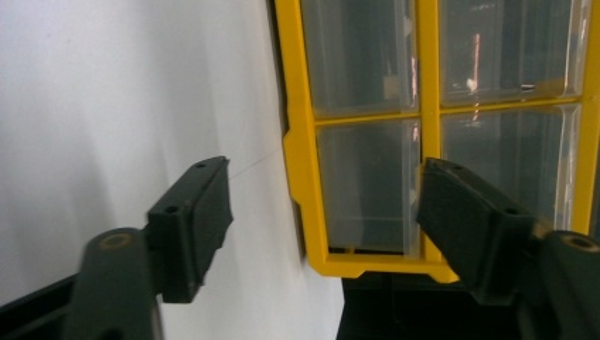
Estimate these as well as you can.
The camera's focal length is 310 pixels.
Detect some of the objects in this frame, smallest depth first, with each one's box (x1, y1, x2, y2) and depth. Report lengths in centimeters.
- clear plastic bin: [440, 0, 589, 106], 20.7 cm
- clear plastic bin: [442, 105, 580, 230], 21.8 cm
- clear plastic bin: [301, 0, 417, 116], 23.0 cm
- yellow storage rack: [276, 0, 600, 282], 24.8 cm
- clear plastic bin: [317, 119, 420, 256], 25.1 cm

